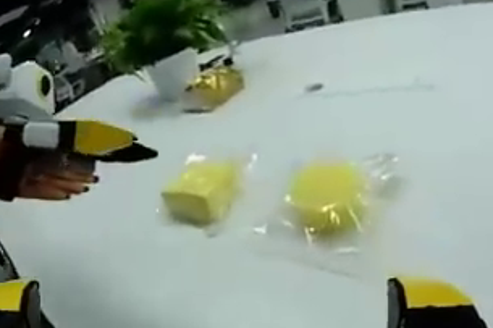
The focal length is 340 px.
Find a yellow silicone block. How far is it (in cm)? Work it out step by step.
Location: (198, 197)
Opposite edges: (162, 193), (236, 193)
Size in the image = 236 - 162 = 74 px
Physical size ≈ 9.5 cm
Depth = focal length × physical size / size in the image = 340 × 9.5 / 74 = 43.6 cm
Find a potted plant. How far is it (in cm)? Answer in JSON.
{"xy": [172, 23], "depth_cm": 88.6}
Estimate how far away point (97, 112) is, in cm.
136.8
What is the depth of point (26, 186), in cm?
31.2
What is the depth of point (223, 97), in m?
0.798
